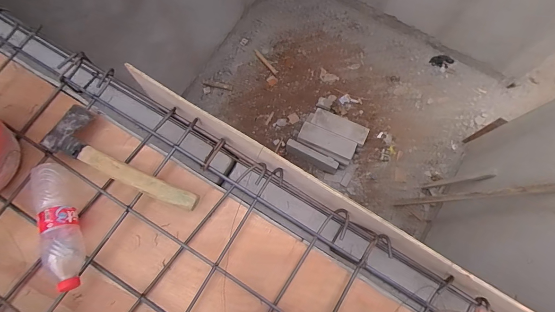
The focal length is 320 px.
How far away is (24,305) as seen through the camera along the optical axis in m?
0.608

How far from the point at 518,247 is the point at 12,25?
265.9 cm

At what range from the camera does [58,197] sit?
59.4 centimetres

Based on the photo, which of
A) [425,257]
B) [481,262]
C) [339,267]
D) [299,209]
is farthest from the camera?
[481,262]

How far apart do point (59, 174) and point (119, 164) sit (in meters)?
0.134

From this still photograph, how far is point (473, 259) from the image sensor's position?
2.357m

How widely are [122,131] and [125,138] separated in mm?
16

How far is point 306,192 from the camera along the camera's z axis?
2.023 ft

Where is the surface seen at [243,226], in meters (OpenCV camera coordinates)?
(-0.065, 0.135, 0.618)

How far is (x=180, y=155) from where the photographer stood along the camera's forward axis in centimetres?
71.9

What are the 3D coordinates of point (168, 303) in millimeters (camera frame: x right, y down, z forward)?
(-201, 273, 593)

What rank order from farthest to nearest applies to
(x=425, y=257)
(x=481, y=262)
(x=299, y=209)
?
(x=481, y=262) → (x=299, y=209) → (x=425, y=257)

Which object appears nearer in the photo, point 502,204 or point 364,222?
point 364,222

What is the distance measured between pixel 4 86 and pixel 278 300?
788 millimetres

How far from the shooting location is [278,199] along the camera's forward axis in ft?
2.301

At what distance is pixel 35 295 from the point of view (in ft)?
2.017

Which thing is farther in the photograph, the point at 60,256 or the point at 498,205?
the point at 498,205

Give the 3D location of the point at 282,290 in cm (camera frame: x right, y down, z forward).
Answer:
(1.0, 24.5, 58.6)

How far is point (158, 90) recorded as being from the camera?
0.618 meters

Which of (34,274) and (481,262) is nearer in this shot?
(34,274)

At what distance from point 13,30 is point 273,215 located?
773 mm

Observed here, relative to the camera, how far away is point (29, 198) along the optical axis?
0.618m

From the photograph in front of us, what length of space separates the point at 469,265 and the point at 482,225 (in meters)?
0.328
